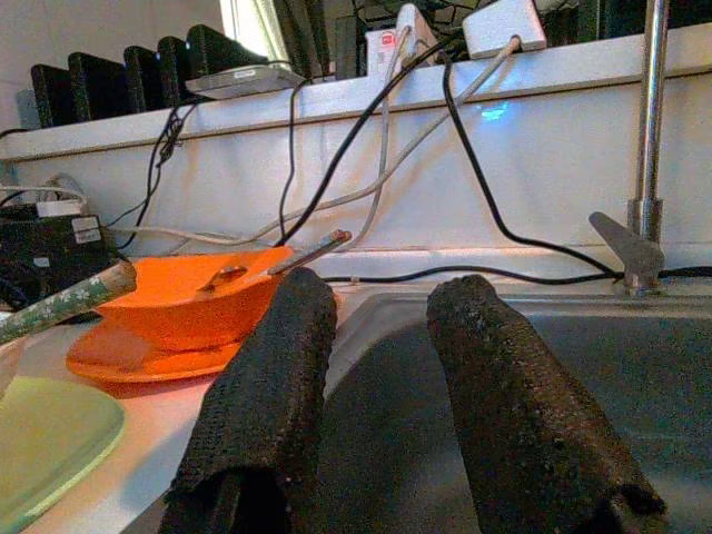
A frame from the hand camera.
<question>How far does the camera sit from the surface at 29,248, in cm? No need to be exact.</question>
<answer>58 centimeters</answer>
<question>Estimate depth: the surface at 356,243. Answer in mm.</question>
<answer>533 millimeters</answer>
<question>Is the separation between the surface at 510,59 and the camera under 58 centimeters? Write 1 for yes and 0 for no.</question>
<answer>1</answer>
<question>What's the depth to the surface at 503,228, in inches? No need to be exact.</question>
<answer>16 inches</answer>
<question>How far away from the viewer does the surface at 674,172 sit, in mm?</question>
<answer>433 millimeters</answer>
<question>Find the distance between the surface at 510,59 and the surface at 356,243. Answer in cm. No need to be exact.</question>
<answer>25 centimeters</answer>
